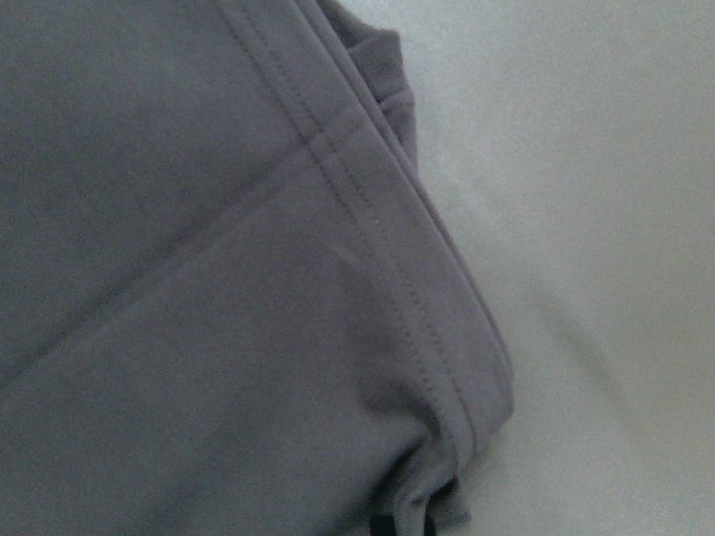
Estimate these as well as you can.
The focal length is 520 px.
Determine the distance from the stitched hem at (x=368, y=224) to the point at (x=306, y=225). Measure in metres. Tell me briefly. About 0.019 m, straight-line.
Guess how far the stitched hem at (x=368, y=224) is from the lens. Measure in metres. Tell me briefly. Roughly 0.157 m from the viewpoint.
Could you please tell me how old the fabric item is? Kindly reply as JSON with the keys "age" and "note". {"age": null, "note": "The age of the fabric item can't be told from a photo."}
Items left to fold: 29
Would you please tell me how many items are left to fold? There are 29 items left to fold.
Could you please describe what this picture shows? The picture shows a close-up, slightly blurry view of a dark grey piece of fabric with a double-stitched edge, lying on a pale surface.
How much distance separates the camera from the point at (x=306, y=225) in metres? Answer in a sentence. It's about 0.158 m away.
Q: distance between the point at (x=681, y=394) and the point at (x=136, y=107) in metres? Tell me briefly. Approximately 0.190 m.
